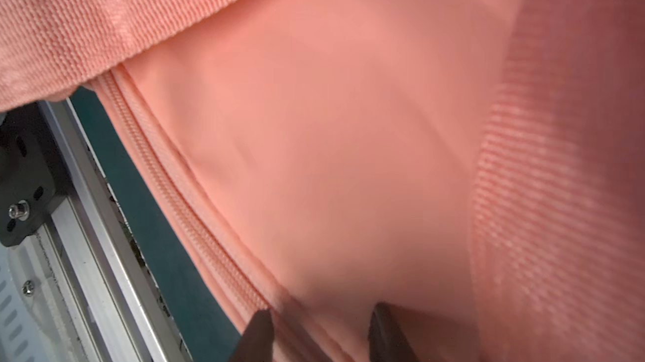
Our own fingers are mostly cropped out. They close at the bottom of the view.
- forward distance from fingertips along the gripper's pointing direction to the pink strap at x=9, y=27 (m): 0.044
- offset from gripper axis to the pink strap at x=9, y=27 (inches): 3.9 left, 2.8 up
